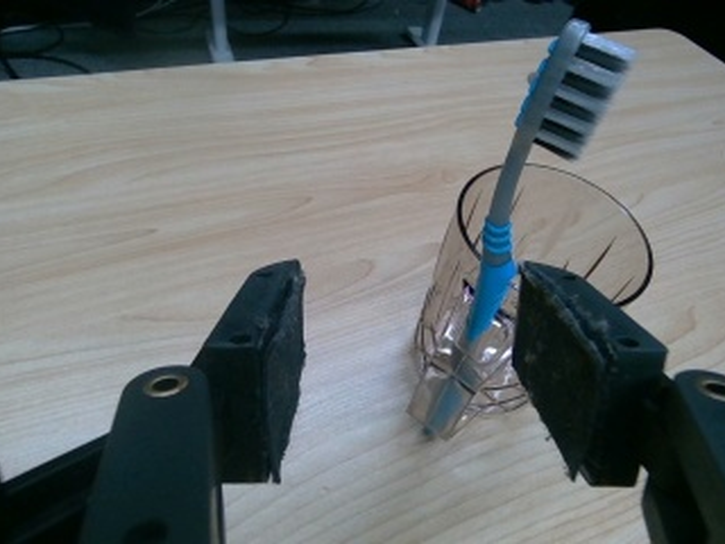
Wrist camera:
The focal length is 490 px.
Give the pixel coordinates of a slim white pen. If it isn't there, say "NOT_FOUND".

NOT_FOUND

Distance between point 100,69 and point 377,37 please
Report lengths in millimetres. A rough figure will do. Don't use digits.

One thousand eight millimetres.

